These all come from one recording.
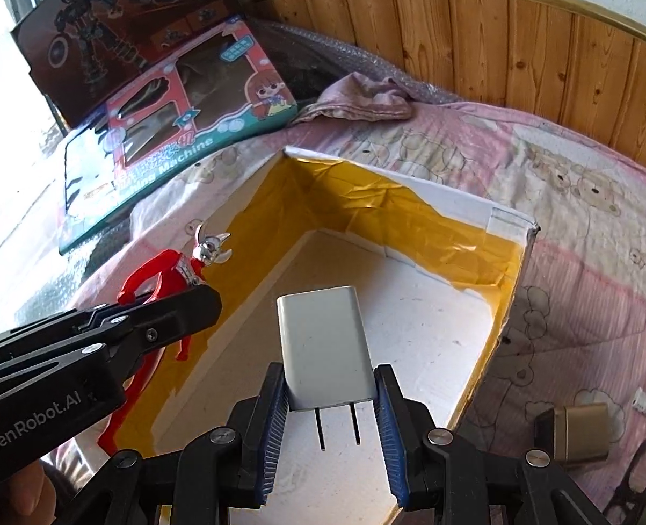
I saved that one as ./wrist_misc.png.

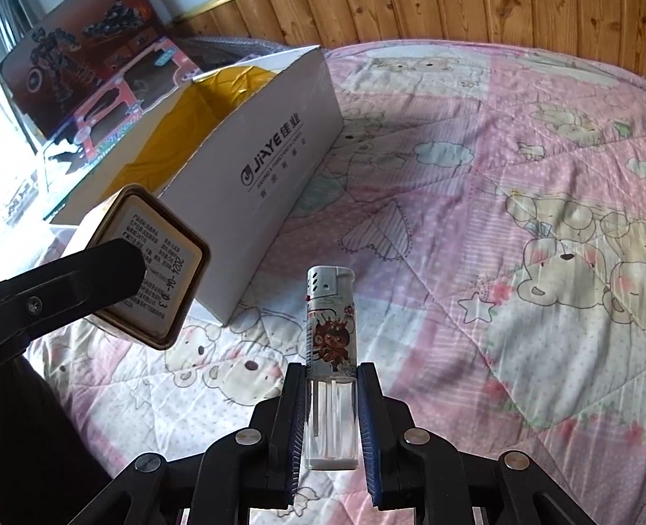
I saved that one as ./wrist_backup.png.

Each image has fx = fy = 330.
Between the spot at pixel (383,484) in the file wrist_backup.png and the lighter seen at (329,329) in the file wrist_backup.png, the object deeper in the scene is the lighter seen at (329,329) in the file wrist_backup.png.
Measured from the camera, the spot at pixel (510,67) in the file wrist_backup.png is 439 mm away.
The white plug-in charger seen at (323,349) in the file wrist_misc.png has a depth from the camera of 110 mm.
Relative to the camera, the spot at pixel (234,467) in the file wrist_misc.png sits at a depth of 68 mm.
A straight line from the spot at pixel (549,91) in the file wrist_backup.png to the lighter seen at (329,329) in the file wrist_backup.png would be 511 mm long.
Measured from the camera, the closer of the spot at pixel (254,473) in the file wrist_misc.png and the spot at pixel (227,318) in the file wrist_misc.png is the spot at pixel (254,473) in the file wrist_misc.png.
